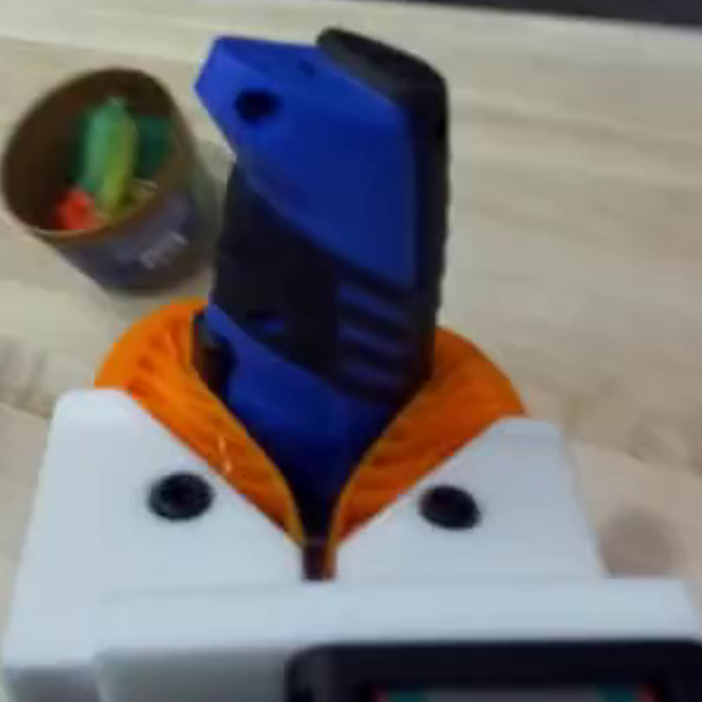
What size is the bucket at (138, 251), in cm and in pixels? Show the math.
True span ≈ 16.2 cm
Edge pixels: (37, 101), (198, 262)
Apparent span = √((198 - 37)² + (262 - 101)²) = 228 px
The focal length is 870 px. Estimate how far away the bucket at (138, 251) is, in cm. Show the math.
Depth = focal length · true span / apparent span = 870 · 16.2 / 228 = 61.8 cm
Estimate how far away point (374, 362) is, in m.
0.154
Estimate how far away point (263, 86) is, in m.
0.150
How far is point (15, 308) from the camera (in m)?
0.656
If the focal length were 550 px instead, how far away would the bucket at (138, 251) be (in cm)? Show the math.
Depth = focal length · true span / apparent span = 550 · 16.2 / 228 = 39.1 cm
